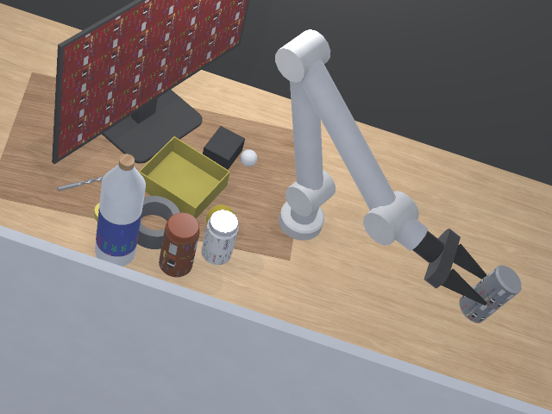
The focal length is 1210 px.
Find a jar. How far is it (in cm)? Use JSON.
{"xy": [179, 245], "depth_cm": 248.8}
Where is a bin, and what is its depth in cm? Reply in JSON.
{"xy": [185, 177], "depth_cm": 275.1}
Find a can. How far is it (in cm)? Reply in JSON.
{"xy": [492, 293], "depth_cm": 238.2}
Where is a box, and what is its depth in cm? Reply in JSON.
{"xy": [224, 147], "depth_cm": 276.9}
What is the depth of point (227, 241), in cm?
255.1
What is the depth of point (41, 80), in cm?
285.2
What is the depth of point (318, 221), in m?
2.703
